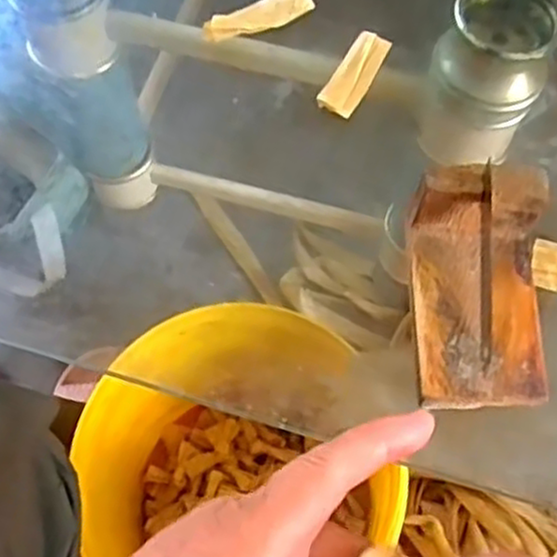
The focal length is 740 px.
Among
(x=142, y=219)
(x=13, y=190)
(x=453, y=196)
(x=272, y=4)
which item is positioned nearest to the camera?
(x=453, y=196)

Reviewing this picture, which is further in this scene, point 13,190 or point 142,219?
point 142,219

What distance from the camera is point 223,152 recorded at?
912 mm

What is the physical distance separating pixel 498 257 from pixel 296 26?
19.9 centimetres

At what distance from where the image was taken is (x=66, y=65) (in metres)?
0.59

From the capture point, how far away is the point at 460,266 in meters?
0.38

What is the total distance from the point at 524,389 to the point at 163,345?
1.104 ft

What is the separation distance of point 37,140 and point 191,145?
0.27m

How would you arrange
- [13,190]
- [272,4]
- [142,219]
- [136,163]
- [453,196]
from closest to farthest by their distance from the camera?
1. [453,196]
2. [272,4]
3. [13,190]
4. [136,163]
5. [142,219]

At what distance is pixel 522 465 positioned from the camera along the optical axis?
358 millimetres

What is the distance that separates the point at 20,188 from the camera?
671 mm

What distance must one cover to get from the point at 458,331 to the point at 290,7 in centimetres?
23.7

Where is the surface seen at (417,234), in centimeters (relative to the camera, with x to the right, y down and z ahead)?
(7.3, -2.3, 38.4)

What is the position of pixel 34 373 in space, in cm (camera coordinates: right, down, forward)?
(-28.0, 10.8, 86.6)

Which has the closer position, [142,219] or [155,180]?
[155,180]

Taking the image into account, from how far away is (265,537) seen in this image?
214 millimetres

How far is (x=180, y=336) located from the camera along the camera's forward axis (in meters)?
0.62

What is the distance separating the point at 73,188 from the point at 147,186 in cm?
7.8

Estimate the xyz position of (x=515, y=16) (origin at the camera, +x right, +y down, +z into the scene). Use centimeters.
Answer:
(15.6, -17.3, 47.8)

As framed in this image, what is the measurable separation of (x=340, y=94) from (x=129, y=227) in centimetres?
50.9

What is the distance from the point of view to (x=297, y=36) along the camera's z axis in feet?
1.51

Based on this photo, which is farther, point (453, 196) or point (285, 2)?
point (285, 2)

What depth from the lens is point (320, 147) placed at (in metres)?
0.91
